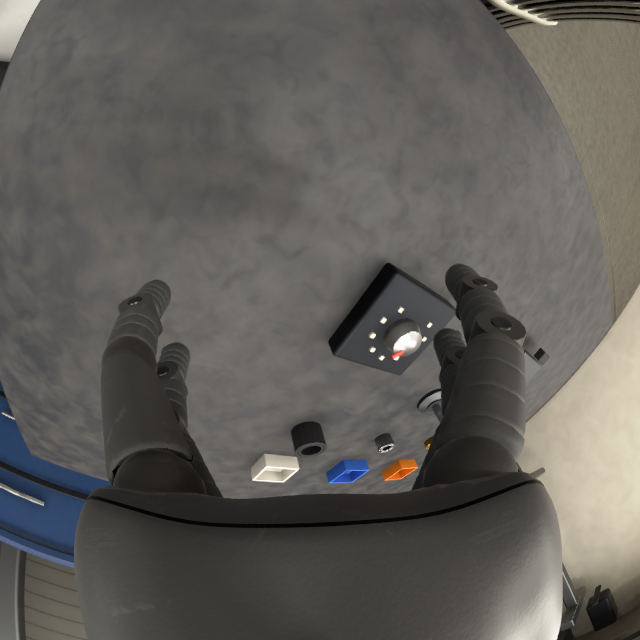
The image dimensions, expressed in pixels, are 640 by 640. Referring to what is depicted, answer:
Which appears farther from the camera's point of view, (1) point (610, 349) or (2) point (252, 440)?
(1) point (610, 349)

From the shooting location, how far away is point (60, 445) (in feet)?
1.270

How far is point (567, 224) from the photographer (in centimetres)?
34.9

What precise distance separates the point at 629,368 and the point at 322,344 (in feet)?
17.802

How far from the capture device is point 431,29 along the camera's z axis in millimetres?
161

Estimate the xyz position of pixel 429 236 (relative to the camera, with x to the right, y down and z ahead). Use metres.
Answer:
(0.129, -0.099, 0.311)

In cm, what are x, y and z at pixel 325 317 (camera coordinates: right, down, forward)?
(0.7, -0.3, 34.7)

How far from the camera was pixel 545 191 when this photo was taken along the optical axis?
0.990 feet

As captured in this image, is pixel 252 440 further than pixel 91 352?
Yes

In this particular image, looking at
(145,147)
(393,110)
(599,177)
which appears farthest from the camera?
(599,177)

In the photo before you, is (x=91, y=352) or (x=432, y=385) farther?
(x=432, y=385)

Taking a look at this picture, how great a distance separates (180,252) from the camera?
0.255m

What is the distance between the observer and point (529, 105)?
219 millimetres

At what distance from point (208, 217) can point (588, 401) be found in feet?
18.067

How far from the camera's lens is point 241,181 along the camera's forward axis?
0.757ft

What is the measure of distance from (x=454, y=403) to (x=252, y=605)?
54 mm

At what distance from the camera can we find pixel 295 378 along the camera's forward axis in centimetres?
40.1

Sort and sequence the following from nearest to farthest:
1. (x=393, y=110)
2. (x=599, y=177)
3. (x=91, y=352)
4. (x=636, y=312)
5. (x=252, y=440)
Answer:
(x=393, y=110) < (x=91, y=352) < (x=252, y=440) < (x=599, y=177) < (x=636, y=312)

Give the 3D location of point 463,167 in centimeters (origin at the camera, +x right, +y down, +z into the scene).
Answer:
(16.3, -17.3, 26.4)

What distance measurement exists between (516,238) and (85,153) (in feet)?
1.759

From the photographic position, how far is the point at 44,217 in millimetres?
182

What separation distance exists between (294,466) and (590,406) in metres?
5.222

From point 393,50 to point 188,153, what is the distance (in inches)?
8.40
